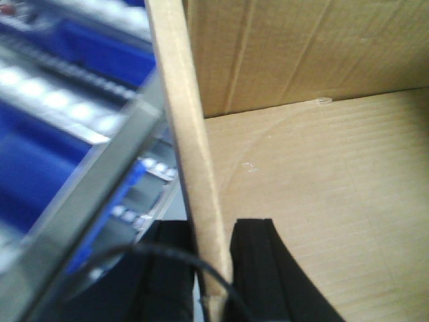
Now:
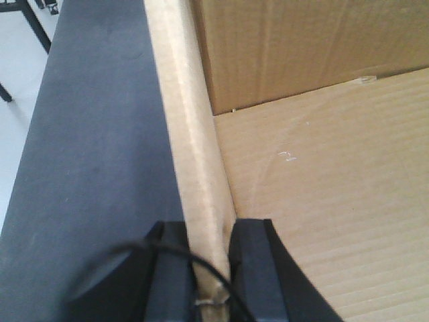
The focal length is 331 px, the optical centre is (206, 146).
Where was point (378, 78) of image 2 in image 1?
[333, 100]
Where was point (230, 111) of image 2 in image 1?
hidden
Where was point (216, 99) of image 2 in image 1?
hidden
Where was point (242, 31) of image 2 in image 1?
[220, 42]
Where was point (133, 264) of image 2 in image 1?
on the gripper
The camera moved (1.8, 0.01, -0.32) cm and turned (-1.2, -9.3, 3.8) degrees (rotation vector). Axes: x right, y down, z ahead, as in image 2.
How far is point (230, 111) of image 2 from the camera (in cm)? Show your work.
Match in image 1: hidden, so can't triangulate
Depth by eye ≈ 33.5 cm
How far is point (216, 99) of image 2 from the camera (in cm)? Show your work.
Match in image 1: hidden, so can't triangulate
Depth by eye ≈ 31.1 cm
